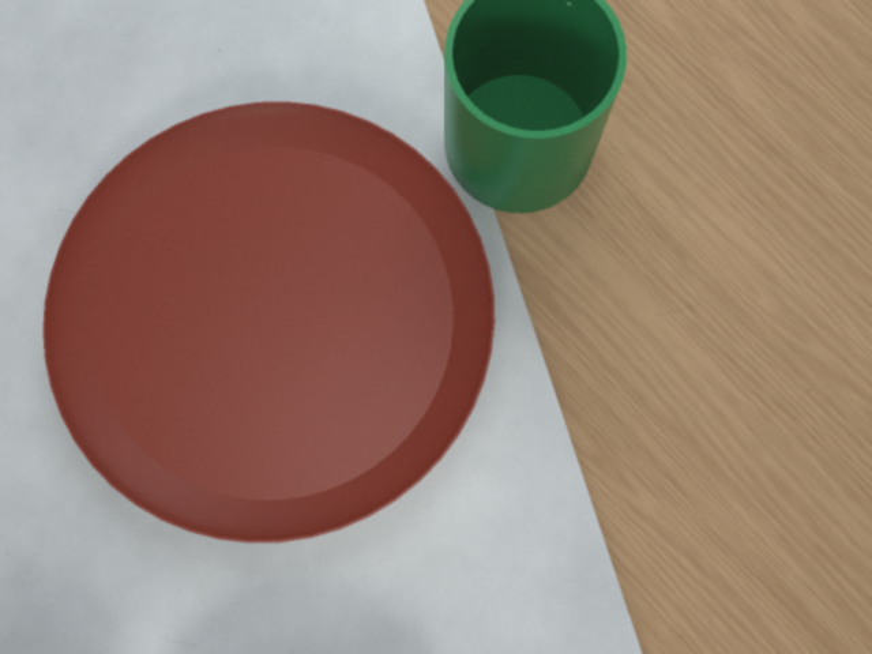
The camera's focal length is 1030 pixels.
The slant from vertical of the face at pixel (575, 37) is 0°.
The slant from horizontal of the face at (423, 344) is 0°.
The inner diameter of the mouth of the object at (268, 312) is 19.6cm.
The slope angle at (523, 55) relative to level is 90°.
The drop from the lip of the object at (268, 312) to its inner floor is 1.1cm.
